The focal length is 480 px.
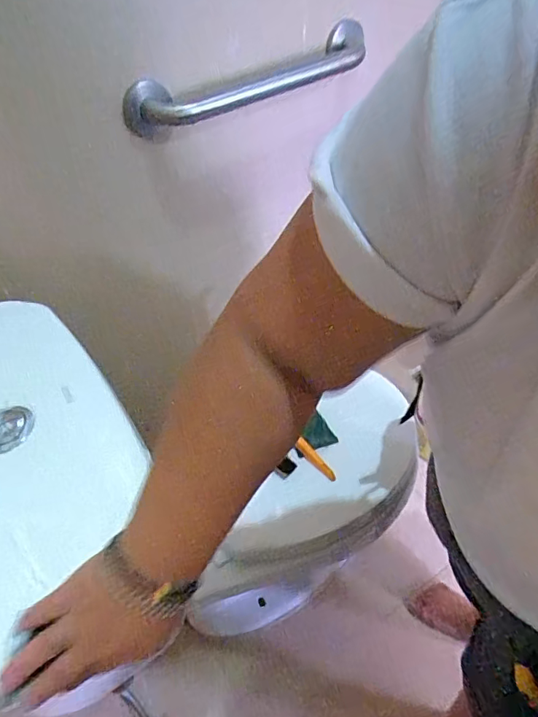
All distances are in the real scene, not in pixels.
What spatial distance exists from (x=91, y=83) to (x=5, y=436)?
392 millimetres

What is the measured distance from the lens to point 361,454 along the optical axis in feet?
2.577

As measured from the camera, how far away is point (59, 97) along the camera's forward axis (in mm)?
538

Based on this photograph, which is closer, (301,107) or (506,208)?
(506,208)

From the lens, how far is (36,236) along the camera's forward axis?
742mm

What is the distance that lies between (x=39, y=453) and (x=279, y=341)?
0.972ft

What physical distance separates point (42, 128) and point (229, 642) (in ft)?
3.236

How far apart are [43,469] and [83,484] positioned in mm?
40

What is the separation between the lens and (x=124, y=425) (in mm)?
511

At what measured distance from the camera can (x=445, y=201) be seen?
0.617ft

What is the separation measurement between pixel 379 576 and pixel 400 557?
0.200 ft

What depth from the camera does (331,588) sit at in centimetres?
106.6

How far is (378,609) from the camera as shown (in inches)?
41.29

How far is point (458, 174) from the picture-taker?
0.180 metres

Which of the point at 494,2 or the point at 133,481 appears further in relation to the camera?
the point at 133,481

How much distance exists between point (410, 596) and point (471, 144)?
3.513ft

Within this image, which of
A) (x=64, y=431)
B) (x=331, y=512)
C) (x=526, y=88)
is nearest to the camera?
(x=526, y=88)

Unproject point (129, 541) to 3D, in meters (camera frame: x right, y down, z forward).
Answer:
(-0.099, 0.131, 0.341)

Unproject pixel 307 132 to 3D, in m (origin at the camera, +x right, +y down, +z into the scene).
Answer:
(0.070, -0.402, 0.853)

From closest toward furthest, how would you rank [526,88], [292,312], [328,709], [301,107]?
[526,88] → [292,312] → [301,107] → [328,709]

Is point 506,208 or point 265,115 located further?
point 265,115

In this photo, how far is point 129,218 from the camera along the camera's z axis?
0.794 meters

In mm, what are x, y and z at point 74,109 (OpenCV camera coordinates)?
(-233, -297, 572)
